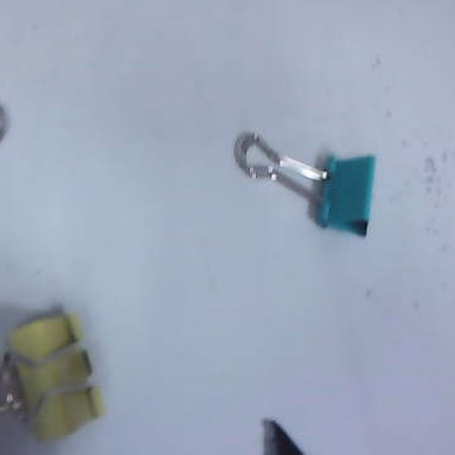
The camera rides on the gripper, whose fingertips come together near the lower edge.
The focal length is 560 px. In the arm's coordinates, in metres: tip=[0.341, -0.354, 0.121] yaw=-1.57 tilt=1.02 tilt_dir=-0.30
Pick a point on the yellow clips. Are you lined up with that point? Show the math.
Yellow clips: pixel (56, 375)
Going straight down, the gripper lands at: (54, 452)
Offset right in the image ~ -0.004 m
Offset up in the image ~ 0.016 m
Image right, in the arm's axes = (cos(yaw), sin(yaw)) = (cos(-1.57), sin(-1.57)) = (0.001, -1.000)
Image up, in the arm's axes = (-sin(yaw), cos(yaw)) = (1.000, 0.001)
Move = offset right * image right + offset up * image up = -0.004 * (0.001, -1.000) + 0.016 * (1.000, 0.001) = (0.016, 0.004) m
Target = tip + move = (0.341, -0.354) + (0.016, 0.004) = (0.357, -0.350) m
Distance to move = sqrt(0.016**2 + 0.004**2) = 0.016 m
Lined up (within 0.02 m)? 0.016 < 0.02, so yes
